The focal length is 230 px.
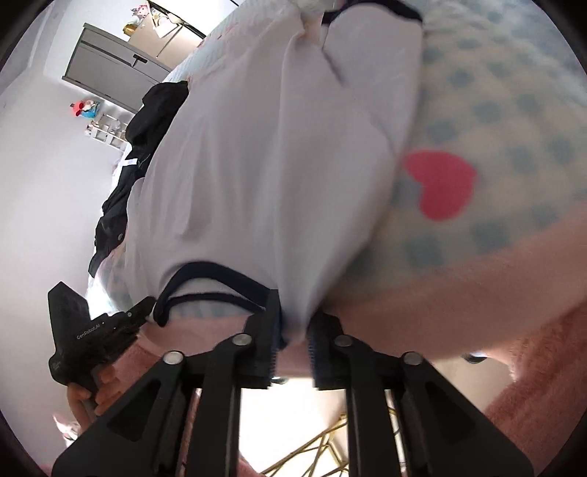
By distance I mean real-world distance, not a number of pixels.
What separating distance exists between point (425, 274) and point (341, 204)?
5.5 centimetres

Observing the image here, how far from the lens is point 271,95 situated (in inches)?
6.46

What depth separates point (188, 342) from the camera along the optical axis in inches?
6.16

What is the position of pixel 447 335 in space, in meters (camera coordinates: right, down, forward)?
(0.077, 0.048, 0.085)

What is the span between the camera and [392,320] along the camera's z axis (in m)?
0.10

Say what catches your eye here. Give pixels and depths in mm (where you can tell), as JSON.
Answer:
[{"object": "blanket", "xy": [495, 110]}, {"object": "red heart", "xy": [440, 183], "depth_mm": 93}, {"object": "grey cabinet", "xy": [110, 66]}]

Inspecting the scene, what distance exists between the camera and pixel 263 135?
0.521 ft

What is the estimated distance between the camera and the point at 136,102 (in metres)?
2.01

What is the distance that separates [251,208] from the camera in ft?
0.49

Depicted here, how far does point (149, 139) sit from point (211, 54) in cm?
35.7

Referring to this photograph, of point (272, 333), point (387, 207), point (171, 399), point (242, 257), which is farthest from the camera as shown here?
point (242, 257)

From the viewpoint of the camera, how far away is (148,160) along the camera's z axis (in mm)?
378

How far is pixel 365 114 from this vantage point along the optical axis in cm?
11.7

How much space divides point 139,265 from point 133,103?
317.8cm

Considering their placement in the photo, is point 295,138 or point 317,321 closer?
point 317,321

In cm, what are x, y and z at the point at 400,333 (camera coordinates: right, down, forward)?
(5.5, 4.8, 9.8)

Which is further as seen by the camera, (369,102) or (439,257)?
(369,102)

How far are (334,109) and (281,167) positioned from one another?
53 millimetres
